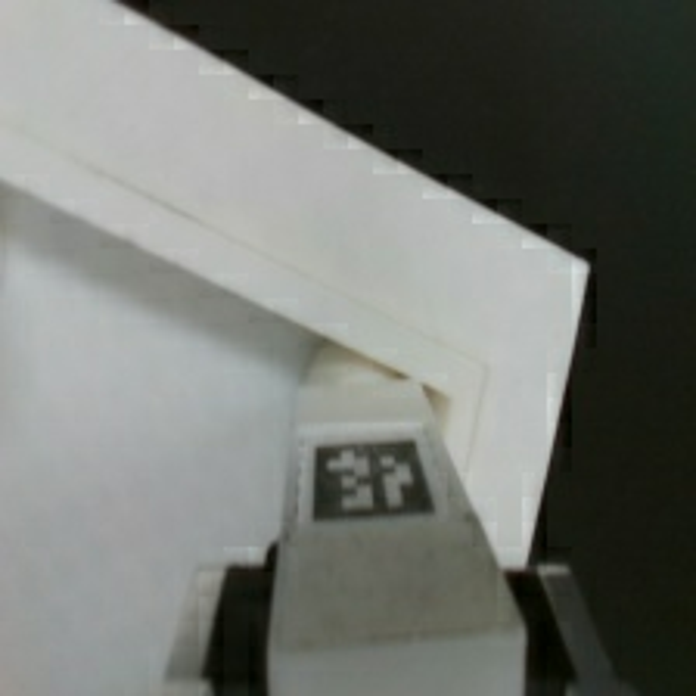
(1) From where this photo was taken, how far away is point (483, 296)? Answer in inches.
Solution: 4.8 in
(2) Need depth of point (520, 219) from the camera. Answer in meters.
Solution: 0.148 m
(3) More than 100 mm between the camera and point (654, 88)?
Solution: yes
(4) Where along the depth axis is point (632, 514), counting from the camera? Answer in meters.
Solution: 0.166 m
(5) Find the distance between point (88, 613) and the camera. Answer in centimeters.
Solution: 15.0 cm
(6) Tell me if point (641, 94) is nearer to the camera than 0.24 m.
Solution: yes
